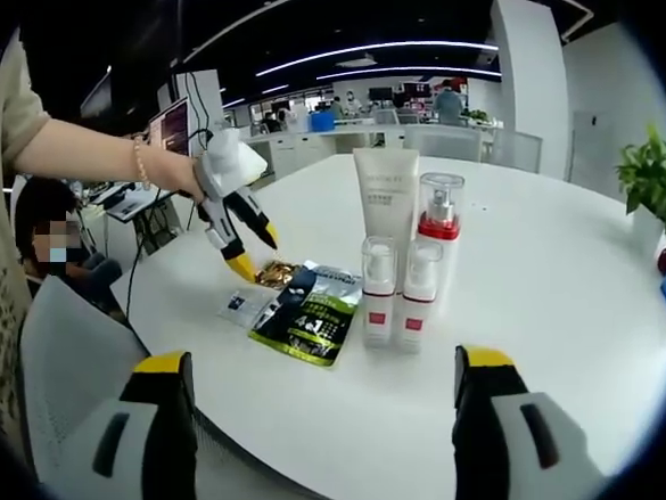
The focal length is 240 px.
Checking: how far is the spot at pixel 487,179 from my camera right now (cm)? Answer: 69.2 centimeters
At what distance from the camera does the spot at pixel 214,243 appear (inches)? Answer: 11.3 inches
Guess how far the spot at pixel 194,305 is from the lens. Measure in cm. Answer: 32.3 centimeters
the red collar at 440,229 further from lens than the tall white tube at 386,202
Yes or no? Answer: No
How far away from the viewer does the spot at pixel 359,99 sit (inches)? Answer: 193.0 inches
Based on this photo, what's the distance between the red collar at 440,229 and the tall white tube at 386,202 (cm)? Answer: 5.6 centimeters
